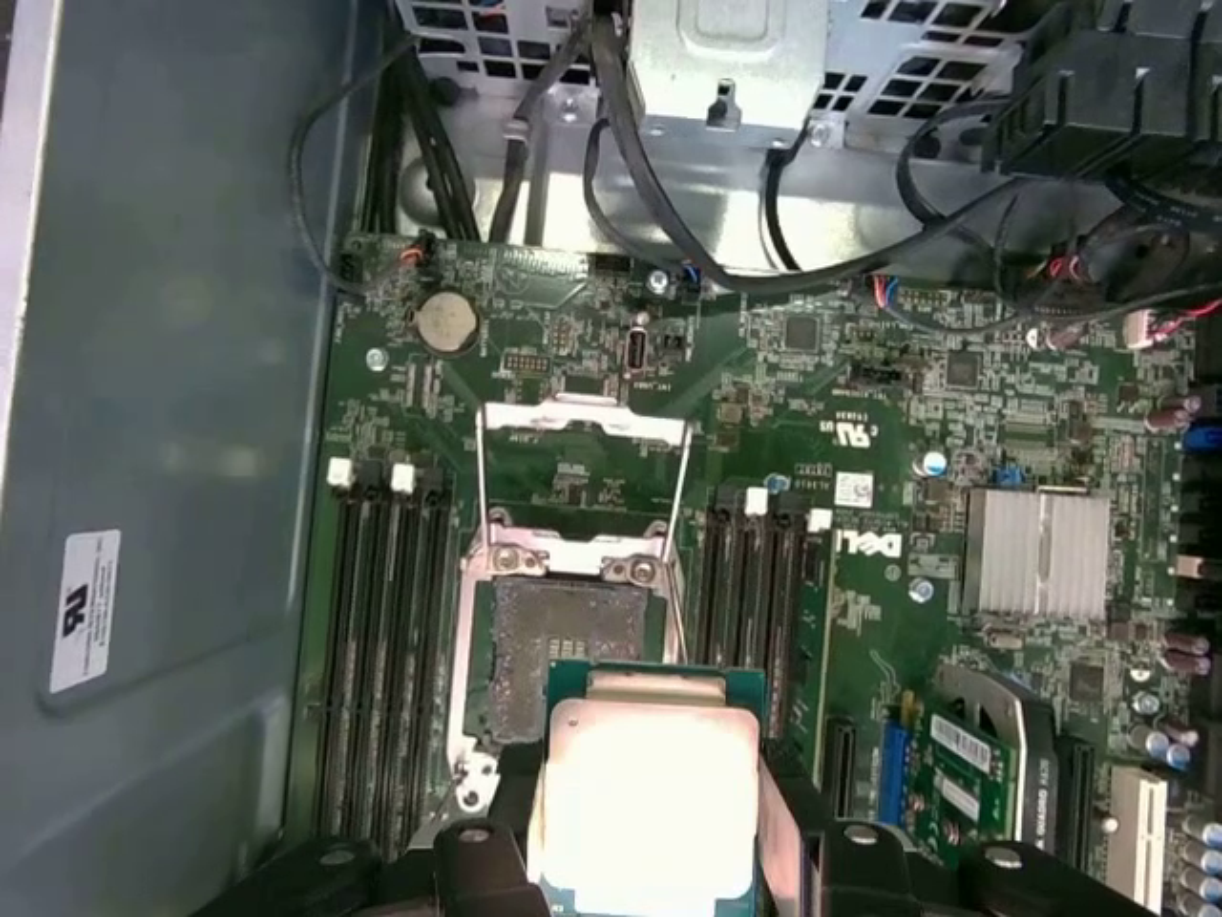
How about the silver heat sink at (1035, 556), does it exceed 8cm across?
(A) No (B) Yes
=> A
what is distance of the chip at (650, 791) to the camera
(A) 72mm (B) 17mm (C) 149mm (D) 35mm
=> C
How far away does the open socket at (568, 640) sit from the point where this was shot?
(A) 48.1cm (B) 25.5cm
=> B
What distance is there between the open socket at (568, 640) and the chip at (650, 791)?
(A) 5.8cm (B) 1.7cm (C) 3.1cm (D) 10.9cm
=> D
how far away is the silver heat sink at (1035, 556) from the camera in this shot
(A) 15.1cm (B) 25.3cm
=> B
